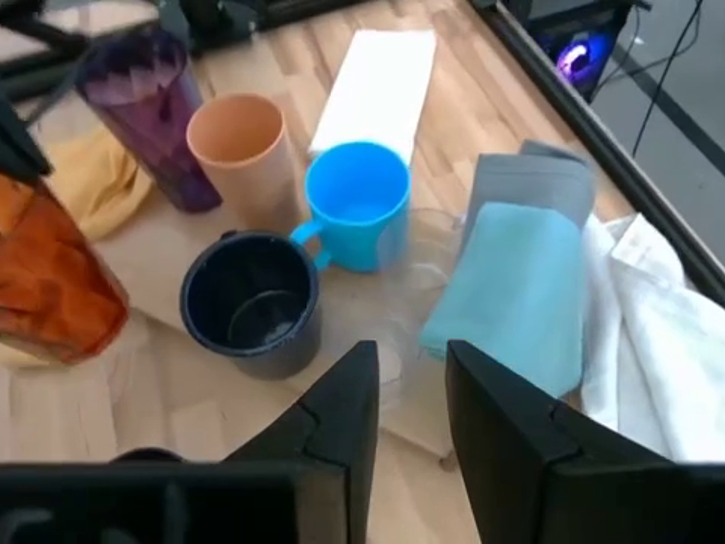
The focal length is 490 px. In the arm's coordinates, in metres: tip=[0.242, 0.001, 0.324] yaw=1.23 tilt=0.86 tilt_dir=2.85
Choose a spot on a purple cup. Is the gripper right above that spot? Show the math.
Purple cup: at (145, 129)
Where the gripper would land: (408, 493)
Gap right in the image ≈ -0.200 m
Gap up in the image ≈ 0.250 m
Image right, in the arm's axes = (cos(yaw), sin(yaw)) = (cos(1.23), sin(1.23)) = (0.334, 0.942)
Image up, in the arm's axes = (-sin(yaw), cos(yaw)) = (-0.942, 0.334)
Move = gap right × image right + gap up × image up = -0.200 × (0.334, 0.942) + 0.250 × (-0.942, 0.334) = (-0.302, -0.105) m
Goal = tip + move = (0.242, 0.001) + (-0.302, -0.105) = (-0.060, -0.104) m
Distance to move = √((-0.302)² + (-0.105)²) = 0.320 m
Lined up (within 0.02 m)? 0.320 ≥ 0.02, so no
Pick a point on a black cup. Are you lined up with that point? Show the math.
Black cup: at (249, 286)
Where the gripper would land: (408, 493)
Gap right in the image ≈ -0.137 m
Gap up in the image ≈ 0.166 m
Image right, in the arm's axes = (cos(yaw), sin(yaw)) = (cos(1.23), sin(1.23)) = (0.334, 0.942)
Image up, in the arm's axes = (-sin(yaw), cos(yaw)) = (-0.942, 0.334)
Move = gap right × image right + gap up × image up = -0.137 × (0.334, 0.942) + 0.166 × (-0.942, 0.334) = (-0.202, -0.074) m
Goal = tip + move = (0.242, 0.001) + (-0.202, -0.074) = (0.040, -0.073) m
Distance to move = √((-0.202)² + (-0.074)²) = 0.215 m
Lined up (within 0.02 m)? 0.215 ≥ 0.02, so no
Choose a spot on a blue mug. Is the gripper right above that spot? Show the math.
Blue mug: at (357, 176)
Where the gripper would land: (408, 493)
Gap right in the image ≈ -0.040 m
Gap up in the image ≈ 0.259 m
Image right, in the arm's axes = (cos(yaw), sin(yaw)) = (cos(1.23), sin(1.23)) = (0.334, 0.942)
Image up, in the arm's axes = (-sin(yaw), cos(yaw)) = (-0.942, 0.334)
Move = gap right × image right + gap up × image up = -0.040 × (0.334, 0.942) + 0.259 × (-0.942, 0.334) = (-0.257, 0.049) m
Goal = tip + move = (0.242, 0.001) + (-0.257, 0.049) = (-0.015, 0.050) m
Distance to move = √((-0.257)² + 0.049²) = 0.262 m
Lined up (within 0.02 m)? 0.262 ≥ 0.02, so no
